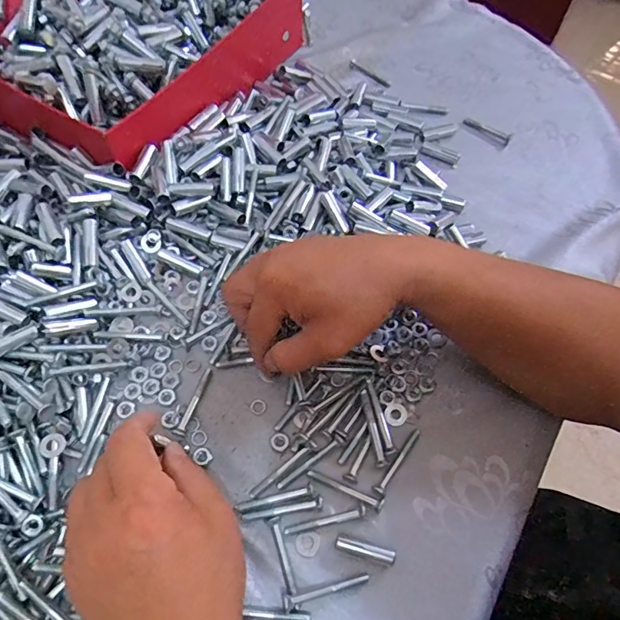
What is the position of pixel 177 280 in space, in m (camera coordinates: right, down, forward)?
(-0.114, -0.025, 0.399)

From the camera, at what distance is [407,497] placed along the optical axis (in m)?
0.32

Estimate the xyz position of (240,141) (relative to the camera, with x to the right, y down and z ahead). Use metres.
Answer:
(-0.064, -0.154, 0.433)

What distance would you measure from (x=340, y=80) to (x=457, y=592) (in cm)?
50.1

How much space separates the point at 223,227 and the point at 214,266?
3.9 cm

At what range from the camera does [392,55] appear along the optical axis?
1.837ft

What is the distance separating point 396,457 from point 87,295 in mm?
270

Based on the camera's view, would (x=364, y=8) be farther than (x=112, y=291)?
Yes

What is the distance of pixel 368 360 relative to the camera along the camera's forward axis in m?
0.36

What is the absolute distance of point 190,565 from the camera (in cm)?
22.0

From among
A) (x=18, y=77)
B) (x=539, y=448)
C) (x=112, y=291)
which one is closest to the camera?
(x=539, y=448)

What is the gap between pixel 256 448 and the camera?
0.33 meters

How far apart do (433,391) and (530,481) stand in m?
0.09

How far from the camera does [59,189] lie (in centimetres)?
39.5

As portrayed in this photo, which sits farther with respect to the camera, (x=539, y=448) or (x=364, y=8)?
(x=364, y=8)

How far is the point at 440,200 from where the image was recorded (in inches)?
17.38

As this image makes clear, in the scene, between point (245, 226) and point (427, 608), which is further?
point (245, 226)

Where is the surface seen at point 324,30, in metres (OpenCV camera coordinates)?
(0.018, -0.343, 0.586)

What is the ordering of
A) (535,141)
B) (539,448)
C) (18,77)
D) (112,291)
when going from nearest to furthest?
(539,448) < (112,291) < (18,77) < (535,141)

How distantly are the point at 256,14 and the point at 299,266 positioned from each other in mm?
355

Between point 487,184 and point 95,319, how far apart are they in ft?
1.26

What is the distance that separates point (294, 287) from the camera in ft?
0.96

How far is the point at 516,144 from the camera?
496 mm
